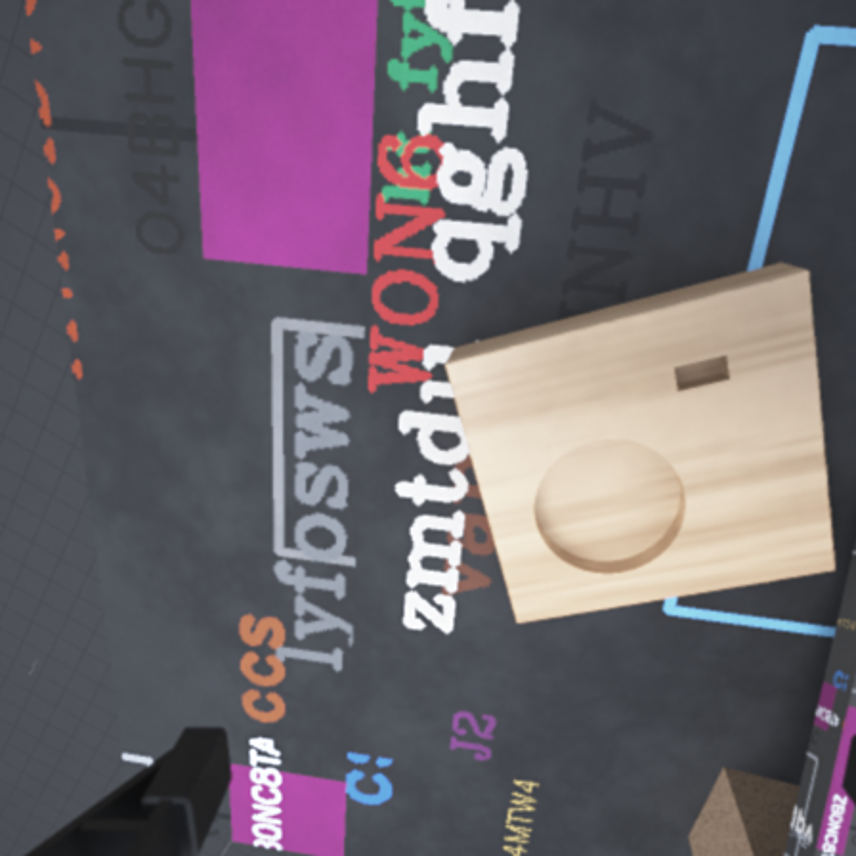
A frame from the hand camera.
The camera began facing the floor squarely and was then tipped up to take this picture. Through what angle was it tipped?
19°
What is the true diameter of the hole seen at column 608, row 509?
1.8 inches
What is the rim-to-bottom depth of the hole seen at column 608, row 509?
0.3 inches
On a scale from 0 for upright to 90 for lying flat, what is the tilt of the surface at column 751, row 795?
0°
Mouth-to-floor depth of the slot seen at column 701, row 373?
0.3 inches
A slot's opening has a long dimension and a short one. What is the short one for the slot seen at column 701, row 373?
0.3 inches
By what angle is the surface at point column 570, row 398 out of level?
0°
